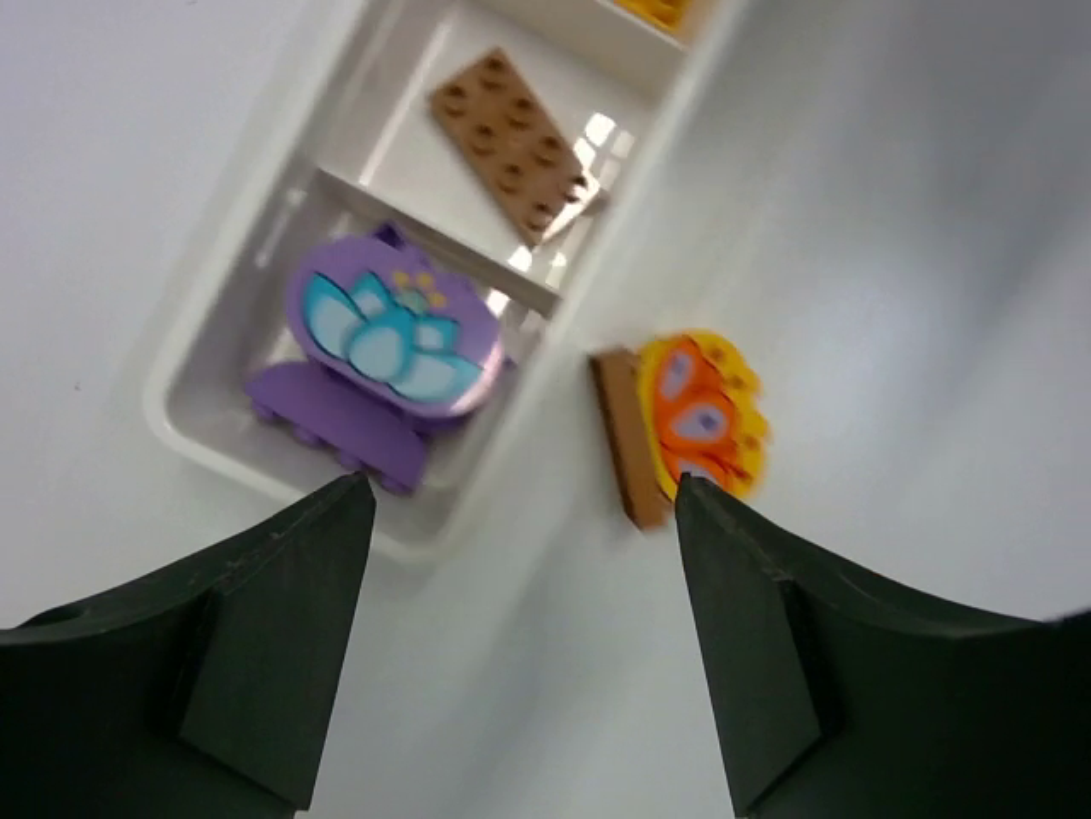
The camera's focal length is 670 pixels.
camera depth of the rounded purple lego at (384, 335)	18.4 cm
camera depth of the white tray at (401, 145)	23.8 cm
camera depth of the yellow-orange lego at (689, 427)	22.4 cm
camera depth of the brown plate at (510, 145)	23.1 cm
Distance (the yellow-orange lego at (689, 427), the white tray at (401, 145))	14.2 cm
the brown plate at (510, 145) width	3.2 cm
